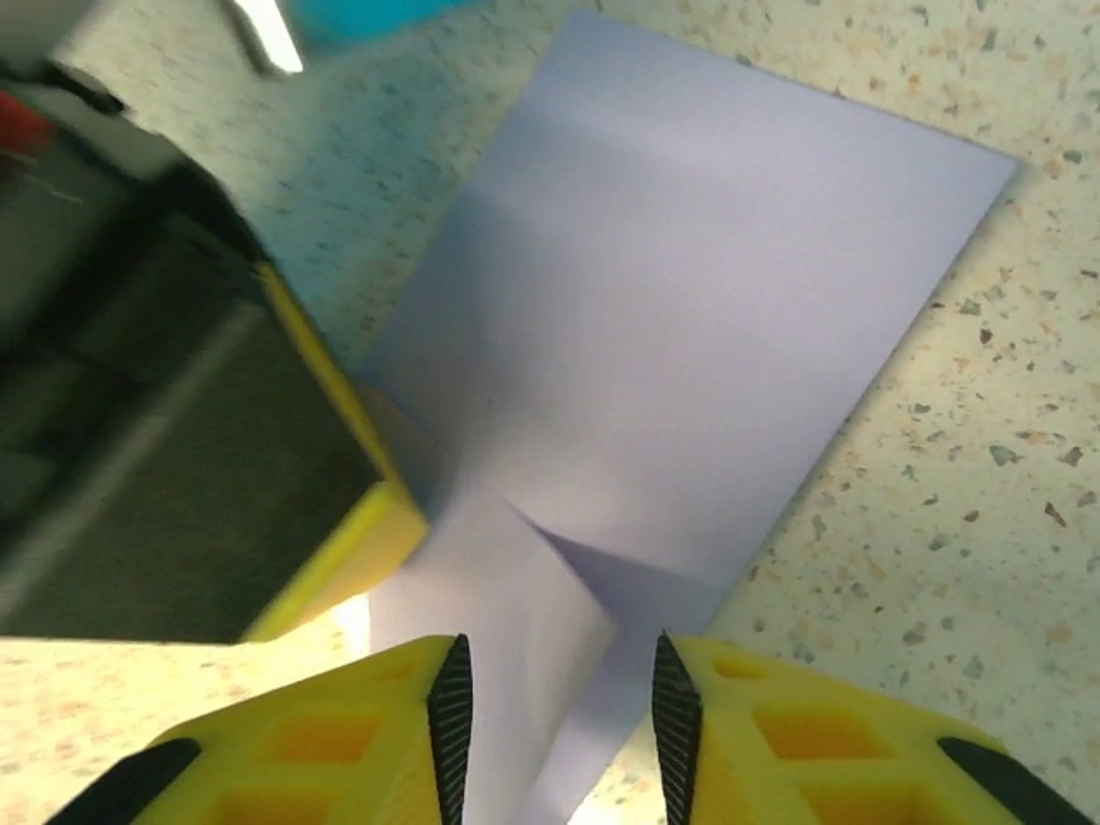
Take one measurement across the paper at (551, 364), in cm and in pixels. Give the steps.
True span ≈ 9.7 cm
Opposite edges: (417, 273), (778, 518)
Span in the image = √((778 - 417)² + (518 - 273)²) = 436 px
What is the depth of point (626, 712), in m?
0.129
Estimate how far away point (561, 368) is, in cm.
14.4
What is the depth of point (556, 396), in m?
0.143
